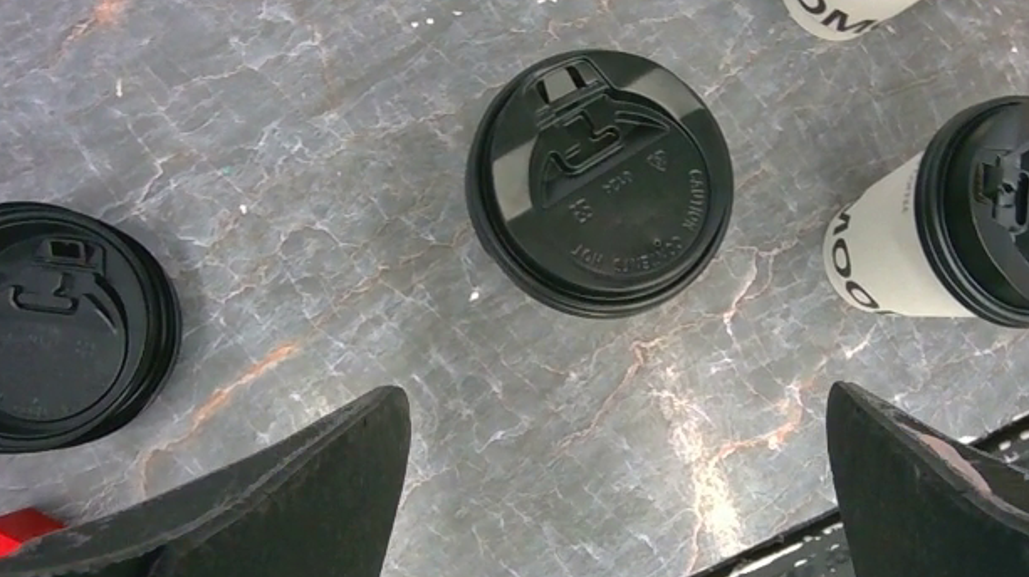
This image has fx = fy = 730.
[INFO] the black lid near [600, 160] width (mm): 86
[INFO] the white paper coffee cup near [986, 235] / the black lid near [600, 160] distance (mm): 140
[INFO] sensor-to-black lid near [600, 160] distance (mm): 231
